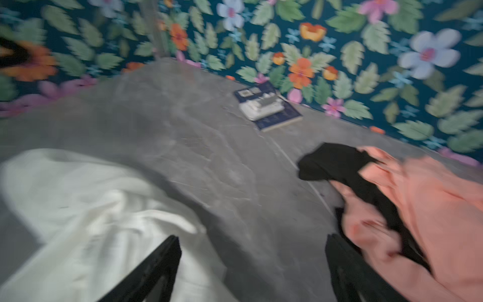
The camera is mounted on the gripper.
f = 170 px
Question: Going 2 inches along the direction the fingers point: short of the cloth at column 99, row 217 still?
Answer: yes

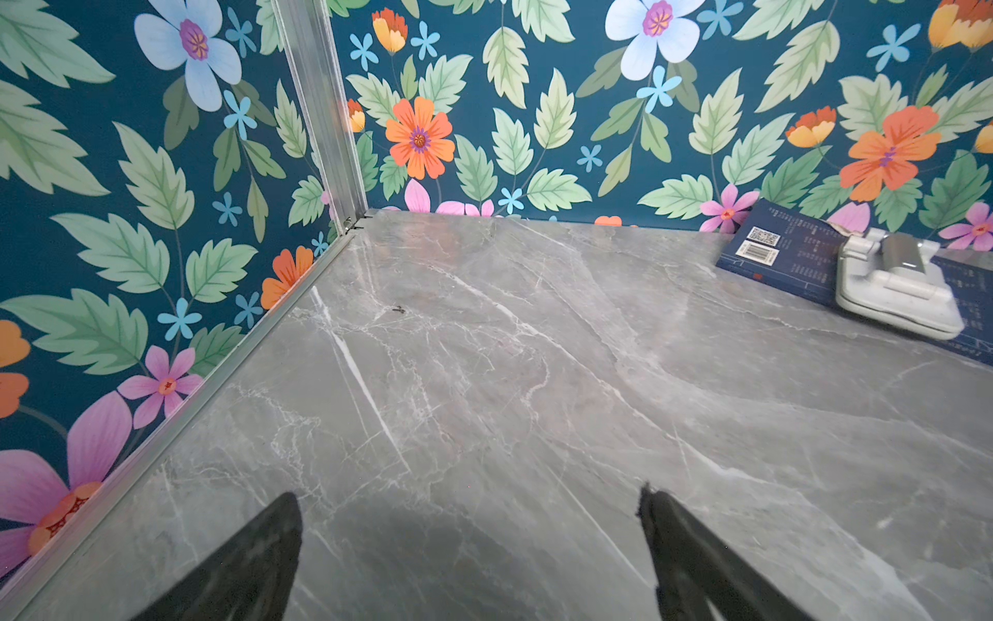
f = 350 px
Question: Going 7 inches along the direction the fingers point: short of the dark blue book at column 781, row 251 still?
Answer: yes

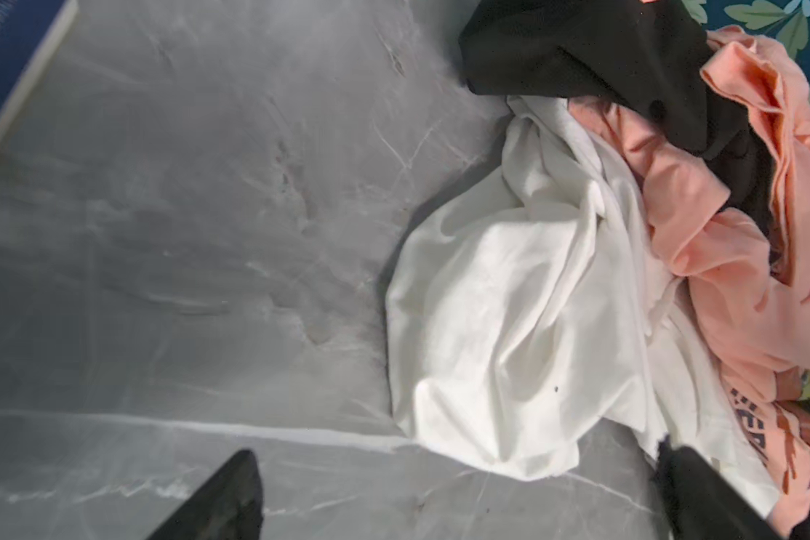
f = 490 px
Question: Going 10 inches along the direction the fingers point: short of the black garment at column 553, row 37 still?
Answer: no

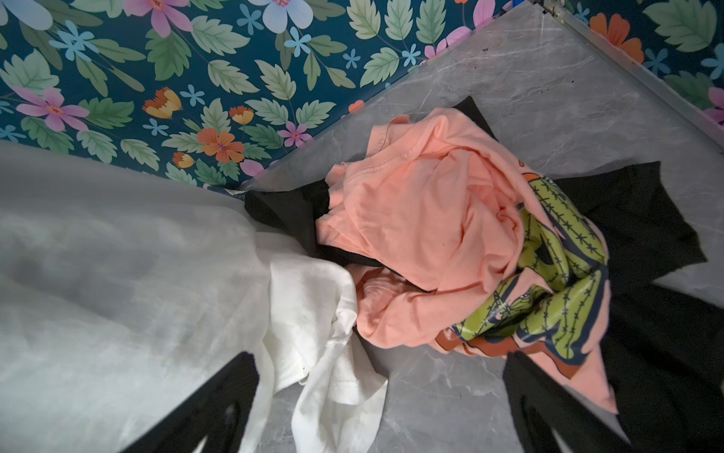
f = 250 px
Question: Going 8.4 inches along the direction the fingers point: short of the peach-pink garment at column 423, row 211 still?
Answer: no

